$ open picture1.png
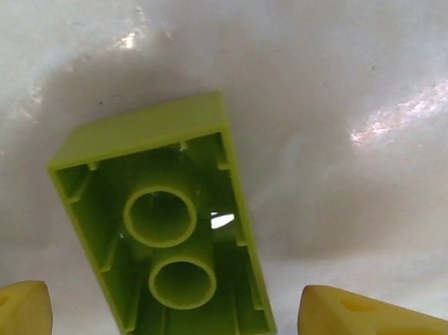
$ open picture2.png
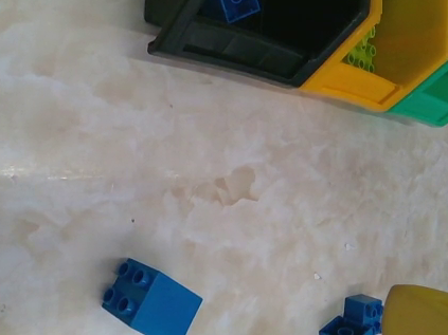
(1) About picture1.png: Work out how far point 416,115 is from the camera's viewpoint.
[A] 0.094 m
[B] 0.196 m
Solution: A
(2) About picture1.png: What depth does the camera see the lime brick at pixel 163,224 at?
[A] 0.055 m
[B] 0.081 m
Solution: B
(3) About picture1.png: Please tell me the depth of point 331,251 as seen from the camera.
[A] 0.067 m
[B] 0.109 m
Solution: B
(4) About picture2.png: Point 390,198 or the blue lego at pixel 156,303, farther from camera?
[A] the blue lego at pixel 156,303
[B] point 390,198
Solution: B
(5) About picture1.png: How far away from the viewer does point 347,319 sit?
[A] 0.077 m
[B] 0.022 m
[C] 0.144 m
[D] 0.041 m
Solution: A
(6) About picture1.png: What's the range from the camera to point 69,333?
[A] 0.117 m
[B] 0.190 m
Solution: A
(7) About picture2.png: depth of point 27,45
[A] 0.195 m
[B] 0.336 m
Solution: A
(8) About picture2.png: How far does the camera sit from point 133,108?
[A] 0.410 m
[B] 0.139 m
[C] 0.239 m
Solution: C
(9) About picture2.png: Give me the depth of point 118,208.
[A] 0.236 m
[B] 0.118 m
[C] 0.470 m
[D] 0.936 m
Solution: A
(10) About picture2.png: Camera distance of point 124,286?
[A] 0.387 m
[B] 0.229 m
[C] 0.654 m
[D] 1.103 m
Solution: B
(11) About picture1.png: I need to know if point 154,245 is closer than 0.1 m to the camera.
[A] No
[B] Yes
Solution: B
